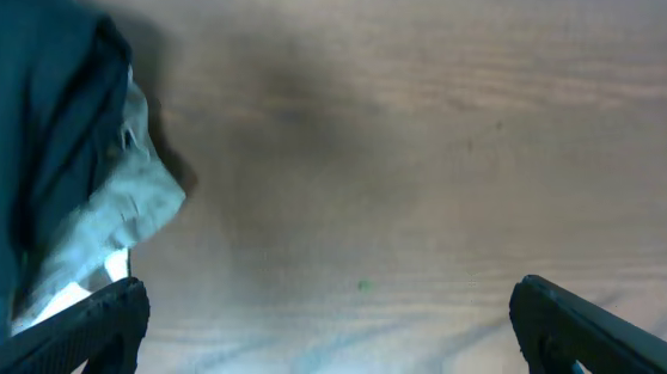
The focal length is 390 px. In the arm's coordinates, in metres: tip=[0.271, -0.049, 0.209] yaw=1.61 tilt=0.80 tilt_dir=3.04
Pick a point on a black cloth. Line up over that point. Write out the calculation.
Black cloth: pixel (37, 50)
Going straight down, the gripper lands at: (288, 293)
Gap right in the image ~ -0.137 m
Gap up in the image ~ 0.112 m
Image right, in the arm's axes = (cos(yaw), sin(yaw)) = (cos(1.61), sin(1.61)) = (-0.039, 0.999)
Image up, in the arm's axes = (-sin(yaw), cos(yaw)) = (-0.999, -0.039)
Move = gap right * image right + gap up * image up = -0.137 * (-0.039, 0.999) + 0.112 * (-0.999, -0.039) = (-0.107, -0.141) m
Target = tip + move = (0.271, -0.049) + (-0.107, -0.141) = (0.164, -0.190) m
Distance to move = sqrt((-0.107)**2 + (-0.141)**2) = 0.177 m
Lined up before moving (within 0.02 m)? 0.177 >= 0.02, so no
